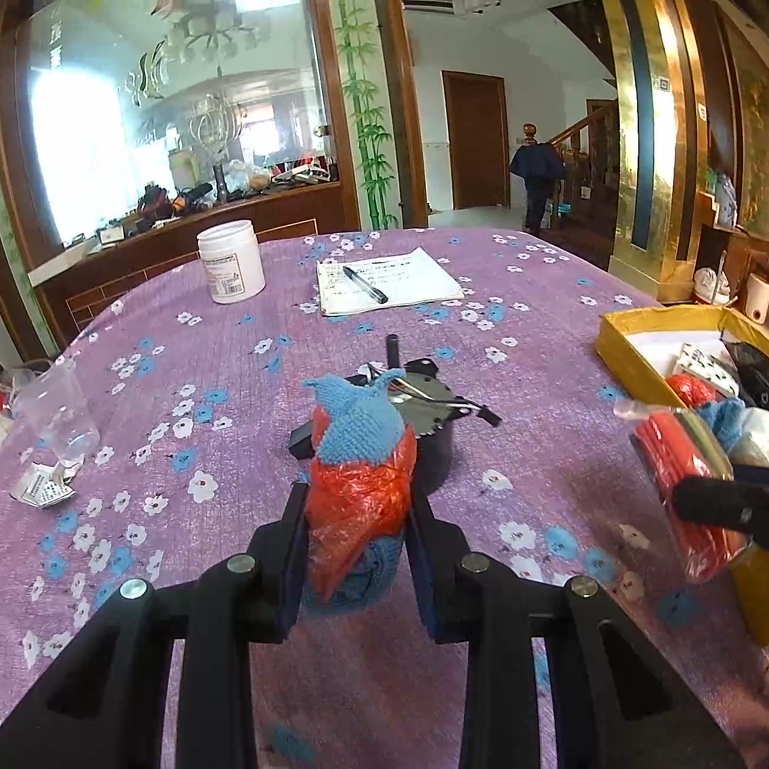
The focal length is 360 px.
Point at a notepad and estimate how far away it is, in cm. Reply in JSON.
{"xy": [389, 288], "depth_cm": 45.0}
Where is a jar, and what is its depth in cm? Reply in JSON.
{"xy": [230, 261], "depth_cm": 45.2}
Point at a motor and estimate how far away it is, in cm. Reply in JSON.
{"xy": [427, 414], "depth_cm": 18.6}
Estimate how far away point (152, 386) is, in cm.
34.3
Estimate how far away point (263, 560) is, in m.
0.079
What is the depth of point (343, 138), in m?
0.959
